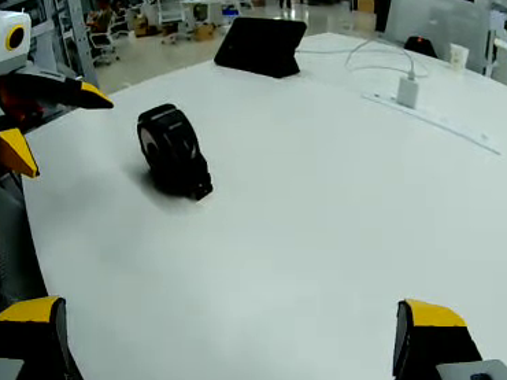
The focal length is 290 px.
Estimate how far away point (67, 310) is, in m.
0.20
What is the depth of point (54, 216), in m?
0.30
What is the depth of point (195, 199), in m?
0.31
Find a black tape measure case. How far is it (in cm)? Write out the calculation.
Pixel: (169, 143)
Edges: (155, 108), (189, 195)
Size in pixels = √((189 - 155)² + (195 - 108)²) = 93 px
True size ≈ 10.0 cm
Distance from the camera = focal length · true size / size in pixels = 290 · 10.0 / 93 = 31.2 cm
